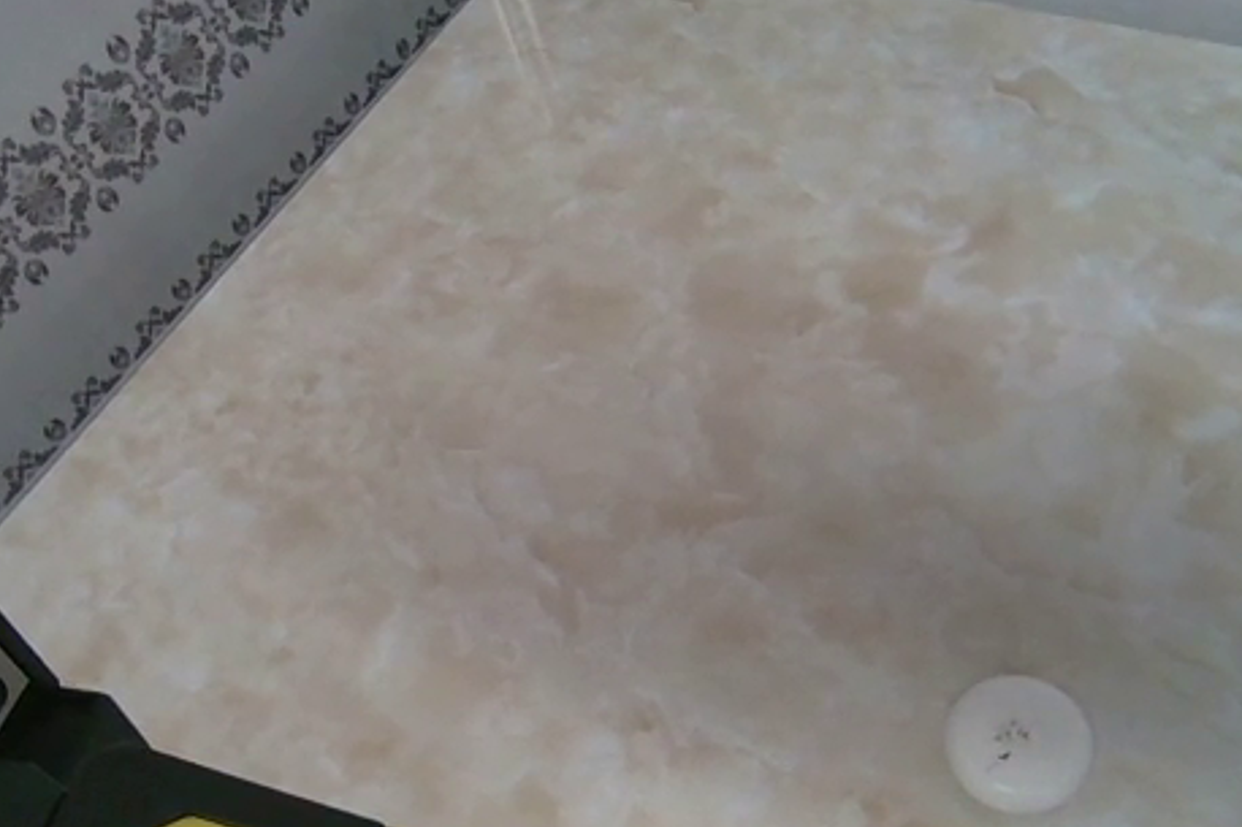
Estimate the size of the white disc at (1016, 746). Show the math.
Physical span ≈ 4.9 cm
Edge pixels: (995, 810), (1038, 681)
Apparent span = √((1038 − 995)² + (810 − 681)²) = 136 px
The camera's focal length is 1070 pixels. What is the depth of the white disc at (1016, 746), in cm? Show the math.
Distance from the camera = focal length × physical span / apparent span = 1070 × 4.9 / 136 = 38.6 cm
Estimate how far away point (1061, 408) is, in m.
0.452
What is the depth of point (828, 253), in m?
0.523
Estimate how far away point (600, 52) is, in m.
0.638
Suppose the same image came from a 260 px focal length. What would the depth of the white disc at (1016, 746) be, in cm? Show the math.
Distance from the camera = focal length × physical span / apparent span = 260 × 4.9 / 136 = 9.4 cm
